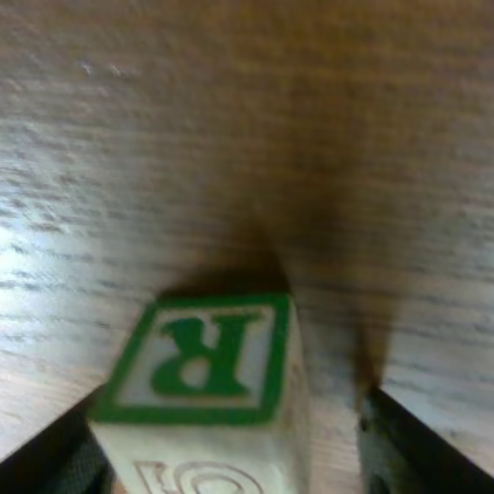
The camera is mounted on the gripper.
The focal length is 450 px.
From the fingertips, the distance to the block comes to 0.03m.
